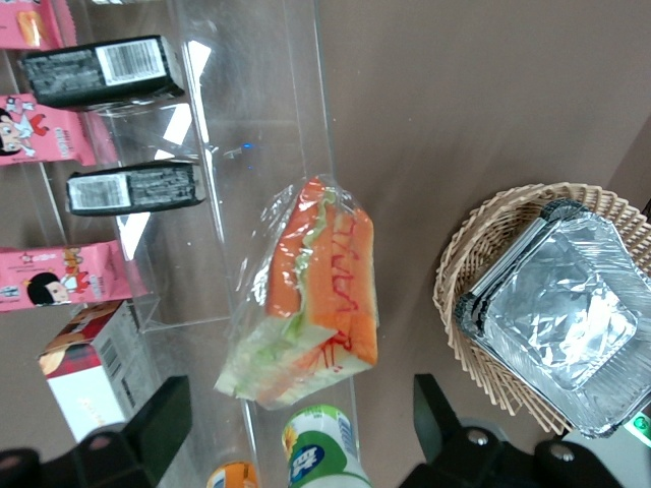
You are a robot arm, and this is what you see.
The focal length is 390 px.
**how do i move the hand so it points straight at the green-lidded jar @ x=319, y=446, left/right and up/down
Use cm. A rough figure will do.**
0 cm right, 8 cm down

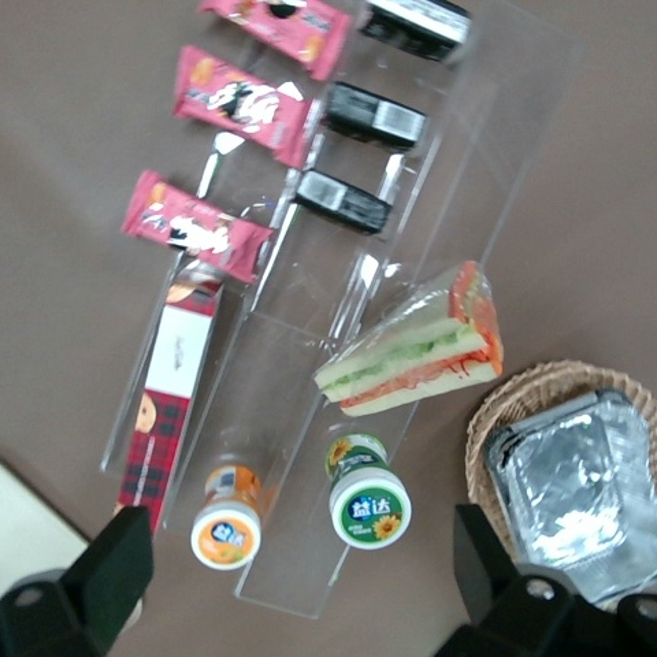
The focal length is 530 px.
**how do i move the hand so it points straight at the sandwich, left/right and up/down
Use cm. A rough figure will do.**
7 cm right, 2 cm up

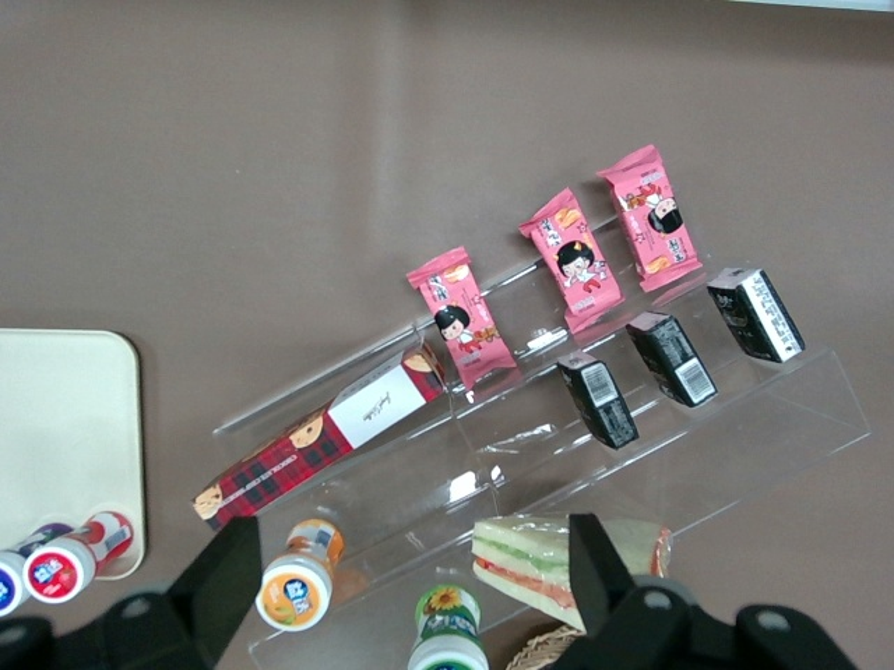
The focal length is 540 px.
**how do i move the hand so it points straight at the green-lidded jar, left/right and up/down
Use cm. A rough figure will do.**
1 cm right, 18 cm down

